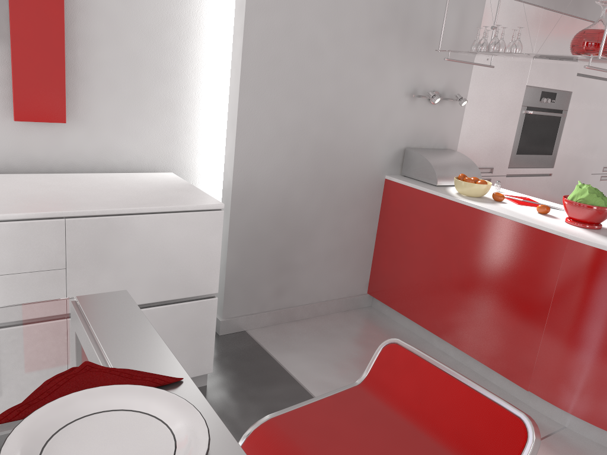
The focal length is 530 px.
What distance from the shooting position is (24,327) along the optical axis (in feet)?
2.67

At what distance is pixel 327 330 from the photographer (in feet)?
10.1

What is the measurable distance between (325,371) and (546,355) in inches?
41.2

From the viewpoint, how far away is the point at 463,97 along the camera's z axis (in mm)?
3408

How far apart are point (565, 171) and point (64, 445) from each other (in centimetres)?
452

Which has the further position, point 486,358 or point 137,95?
point 486,358

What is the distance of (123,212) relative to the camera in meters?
1.92

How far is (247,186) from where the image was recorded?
2.72 meters

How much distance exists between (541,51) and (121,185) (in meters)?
3.05

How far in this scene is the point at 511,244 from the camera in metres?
2.53

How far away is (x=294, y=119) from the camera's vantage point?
2760 millimetres

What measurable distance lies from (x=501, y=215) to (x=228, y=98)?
4.93ft

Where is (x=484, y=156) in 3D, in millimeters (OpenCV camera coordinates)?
(1275, -503, 3701)

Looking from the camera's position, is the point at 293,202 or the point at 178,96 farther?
the point at 293,202

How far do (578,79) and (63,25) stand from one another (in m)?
3.64

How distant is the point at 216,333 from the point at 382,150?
1.44 meters

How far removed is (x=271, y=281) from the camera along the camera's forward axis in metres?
2.99

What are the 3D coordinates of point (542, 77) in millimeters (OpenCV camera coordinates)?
(1730, -1083, 3803)

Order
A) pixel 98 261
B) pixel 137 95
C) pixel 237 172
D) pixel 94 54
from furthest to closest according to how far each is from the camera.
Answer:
1. pixel 237 172
2. pixel 137 95
3. pixel 94 54
4. pixel 98 261

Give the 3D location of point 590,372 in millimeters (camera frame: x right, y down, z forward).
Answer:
(1245, 628, 2279)

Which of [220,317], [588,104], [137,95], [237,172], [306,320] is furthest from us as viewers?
[588,104]

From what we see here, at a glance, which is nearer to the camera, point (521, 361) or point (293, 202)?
point (521, 361)

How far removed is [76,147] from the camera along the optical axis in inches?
94.8
